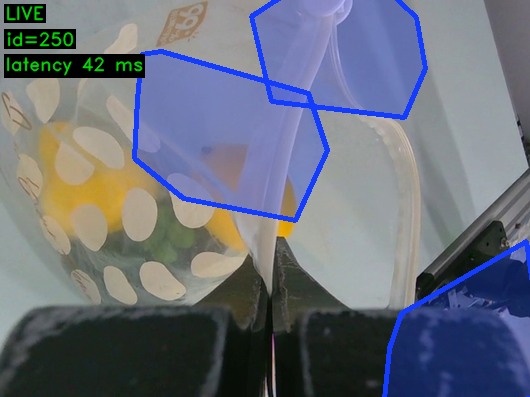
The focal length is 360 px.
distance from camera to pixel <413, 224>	0.459 m
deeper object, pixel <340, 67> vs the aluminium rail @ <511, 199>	the aluminium rail @ <511, 199>
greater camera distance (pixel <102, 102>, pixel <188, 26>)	pixel <188, 26>
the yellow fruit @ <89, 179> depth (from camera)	0.255 m
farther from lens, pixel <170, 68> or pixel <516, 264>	pixel <516, 264>
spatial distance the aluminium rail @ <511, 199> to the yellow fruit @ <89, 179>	0.612 m
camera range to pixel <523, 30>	0.564 m
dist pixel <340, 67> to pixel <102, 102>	0.250 m
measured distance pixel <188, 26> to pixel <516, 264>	0.483 m
